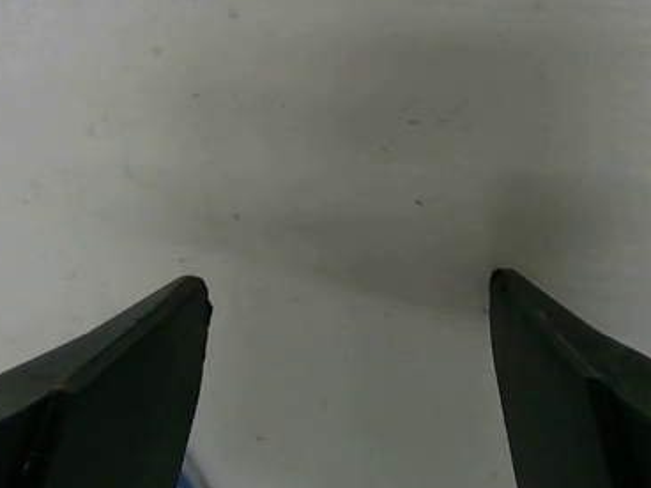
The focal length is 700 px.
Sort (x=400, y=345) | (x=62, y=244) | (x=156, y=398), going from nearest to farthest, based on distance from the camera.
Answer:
(x=156, y=398), (x=400, y=345), (x=62, y=244)

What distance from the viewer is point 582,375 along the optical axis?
0.087 metres

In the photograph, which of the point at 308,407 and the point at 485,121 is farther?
the point at 308,407

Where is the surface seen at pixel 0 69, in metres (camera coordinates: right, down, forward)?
(-0.080, -0.043, 0.175)

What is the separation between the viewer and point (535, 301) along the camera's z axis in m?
0.120

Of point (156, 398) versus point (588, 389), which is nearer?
point (588, 389)

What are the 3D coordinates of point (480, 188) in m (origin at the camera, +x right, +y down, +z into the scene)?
(0.032, -0.011, 0.142)

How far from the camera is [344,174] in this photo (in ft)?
0.498

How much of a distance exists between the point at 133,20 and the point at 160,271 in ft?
0.205

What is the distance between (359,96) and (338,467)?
0.099m

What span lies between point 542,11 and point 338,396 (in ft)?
0.338

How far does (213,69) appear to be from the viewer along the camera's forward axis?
153mm

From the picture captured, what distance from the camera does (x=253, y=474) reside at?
199 mm

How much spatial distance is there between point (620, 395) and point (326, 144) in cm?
8.7

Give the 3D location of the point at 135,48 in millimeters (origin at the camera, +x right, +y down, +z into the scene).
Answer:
(-43, -44, 159)

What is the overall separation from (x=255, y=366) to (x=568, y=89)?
104 mm

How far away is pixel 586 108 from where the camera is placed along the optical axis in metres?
0.128

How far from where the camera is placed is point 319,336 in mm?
172

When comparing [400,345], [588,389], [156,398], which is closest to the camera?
[588,389]

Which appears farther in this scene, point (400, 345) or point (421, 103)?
point (400, 345)

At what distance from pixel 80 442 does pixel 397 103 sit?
8.6cm

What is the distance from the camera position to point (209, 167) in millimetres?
164

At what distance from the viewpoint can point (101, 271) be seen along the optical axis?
0.621ft
